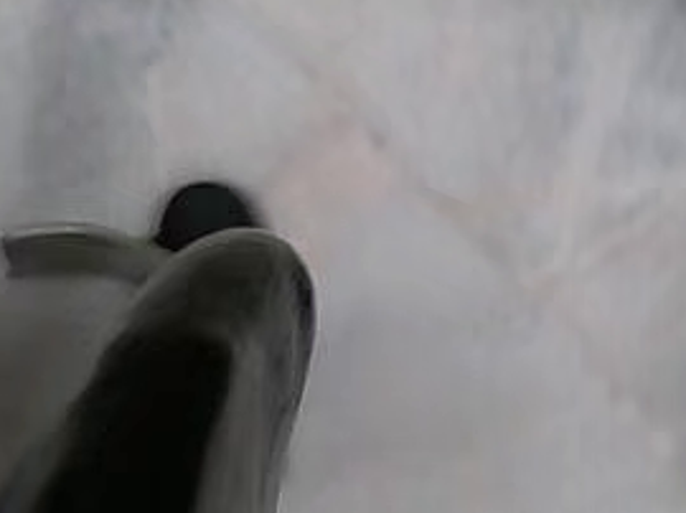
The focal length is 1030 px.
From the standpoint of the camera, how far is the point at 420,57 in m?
0.64

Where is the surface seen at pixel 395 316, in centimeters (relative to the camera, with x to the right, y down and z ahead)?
(3.4, 3.9, 66.0)

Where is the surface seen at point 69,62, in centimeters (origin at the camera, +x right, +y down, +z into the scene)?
(-16.4, -11.7, 63.3)

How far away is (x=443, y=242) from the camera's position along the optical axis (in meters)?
0.65

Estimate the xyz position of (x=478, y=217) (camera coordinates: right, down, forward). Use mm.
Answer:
(87, -25, 653)

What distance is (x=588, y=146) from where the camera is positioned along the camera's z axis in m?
0.65

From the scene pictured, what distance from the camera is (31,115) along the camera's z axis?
636 millimetres

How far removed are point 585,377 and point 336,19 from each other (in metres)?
0.28

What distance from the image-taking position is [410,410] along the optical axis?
2.192ft

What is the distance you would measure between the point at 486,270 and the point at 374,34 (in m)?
0.16

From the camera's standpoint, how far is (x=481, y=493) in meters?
0.68

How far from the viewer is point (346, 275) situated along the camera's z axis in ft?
2.15

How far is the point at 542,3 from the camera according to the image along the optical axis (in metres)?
0.64

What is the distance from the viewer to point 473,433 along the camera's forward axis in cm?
67.1

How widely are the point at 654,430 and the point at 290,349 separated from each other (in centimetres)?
62.8

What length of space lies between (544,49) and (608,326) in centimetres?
18.3

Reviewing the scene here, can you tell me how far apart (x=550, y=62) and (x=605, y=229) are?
0.368 feet

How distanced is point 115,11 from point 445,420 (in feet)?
1.08
